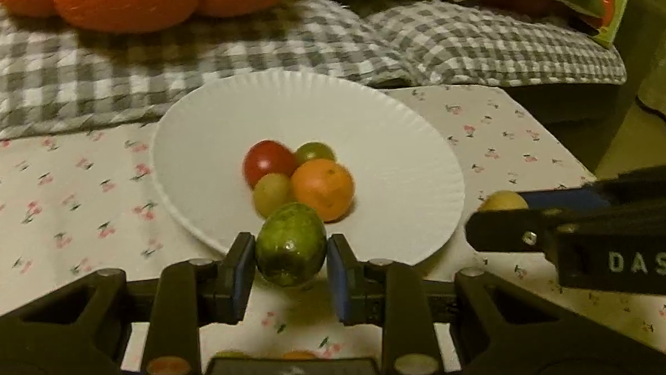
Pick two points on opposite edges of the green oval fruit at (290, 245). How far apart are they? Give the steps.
Actual size: about 3.1 cm
Endpoints: (290, 203), (290, 286)
Size in the image = 286 - 203 = 83 px
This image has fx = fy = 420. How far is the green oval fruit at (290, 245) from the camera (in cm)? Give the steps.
Depth = focal length * actual size / size in the image = 420 * 3.1 / 83 = 15.7 cm
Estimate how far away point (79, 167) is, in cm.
28.8
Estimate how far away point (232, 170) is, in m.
0.295
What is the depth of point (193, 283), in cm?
9.3
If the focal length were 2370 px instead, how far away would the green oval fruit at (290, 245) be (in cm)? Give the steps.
Depth = focal length * actual size / size in the image = 2370 * 3.1 / 83 = 88.5 cm
